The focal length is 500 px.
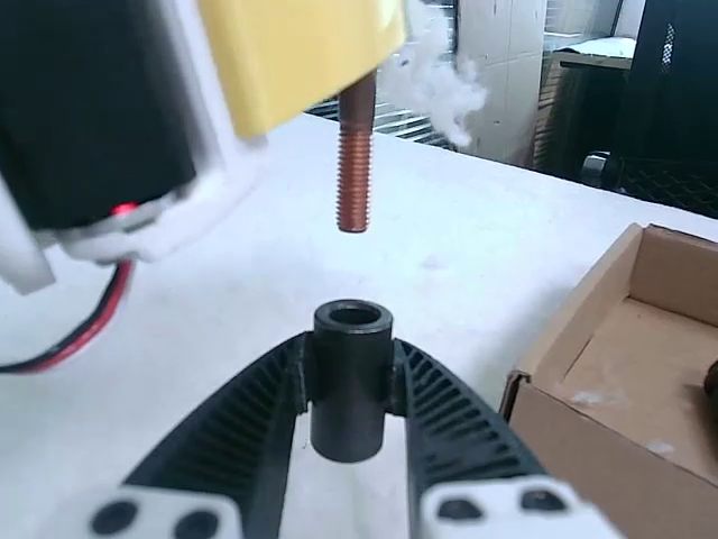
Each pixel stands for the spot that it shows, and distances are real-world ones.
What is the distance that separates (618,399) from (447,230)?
159 millimetres

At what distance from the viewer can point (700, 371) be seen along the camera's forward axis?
0.712 ft

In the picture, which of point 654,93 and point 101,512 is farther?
point 654,93

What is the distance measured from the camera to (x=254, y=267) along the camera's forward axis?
280mm

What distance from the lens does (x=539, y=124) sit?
139.7 cm

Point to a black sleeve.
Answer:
(351, 376)

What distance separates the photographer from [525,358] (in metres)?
0.164

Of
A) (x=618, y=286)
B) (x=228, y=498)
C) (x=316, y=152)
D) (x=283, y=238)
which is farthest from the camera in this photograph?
(x=316, y=152)

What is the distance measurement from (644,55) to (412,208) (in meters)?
0.447

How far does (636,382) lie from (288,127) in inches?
16.35

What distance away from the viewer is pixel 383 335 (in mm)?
119

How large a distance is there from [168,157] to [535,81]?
1.411 metres

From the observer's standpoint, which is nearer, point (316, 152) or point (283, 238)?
point (283, 238)

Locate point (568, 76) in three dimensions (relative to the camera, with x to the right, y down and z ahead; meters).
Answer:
(0.560, -0.544, 1.431)

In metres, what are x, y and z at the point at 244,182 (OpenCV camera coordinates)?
(-0.018, -0.013, 0.073)

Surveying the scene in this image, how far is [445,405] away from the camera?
0.102 m

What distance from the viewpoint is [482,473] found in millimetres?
83

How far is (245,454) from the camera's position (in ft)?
0.286
